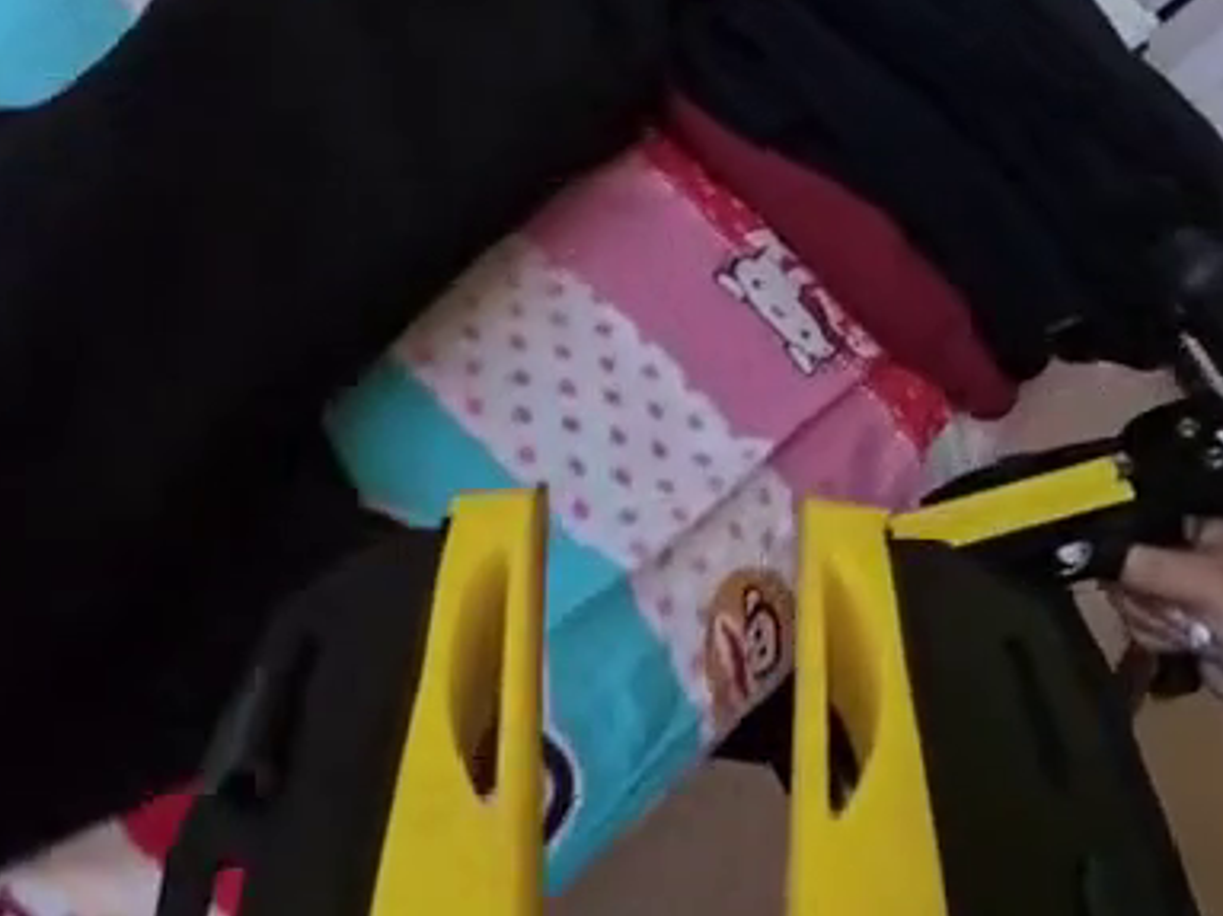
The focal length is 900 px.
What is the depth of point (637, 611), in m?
0.389
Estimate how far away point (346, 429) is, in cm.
35.8
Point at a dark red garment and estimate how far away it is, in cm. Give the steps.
Location: (882, 282)
Endpoints: (742, 138), (1007, 406)
Span in the image = √((1007 - 742)² + (406 - 138)²) = 377 px
True span ≈ 25.6 cm
Distance = focal length × true span / span in the image = 900 × 25.6 / 377 = 61.1 cm
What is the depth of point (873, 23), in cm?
51.4
